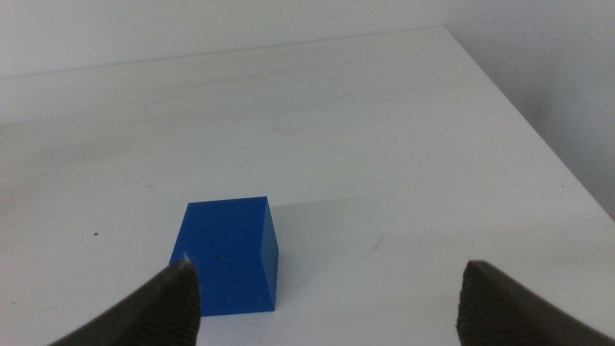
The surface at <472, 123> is 0.0 cm above the work surface.
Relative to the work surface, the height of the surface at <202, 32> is 3.0 cm.
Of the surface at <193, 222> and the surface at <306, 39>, the surface at <193, 222> is higher.
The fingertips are 13.5 cm off the work surface.
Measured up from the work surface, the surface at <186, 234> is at 5.2 cm.
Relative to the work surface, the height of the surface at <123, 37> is 3.5 cm.
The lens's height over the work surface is 23.3 cm.
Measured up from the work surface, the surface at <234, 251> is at 5.3 cm.
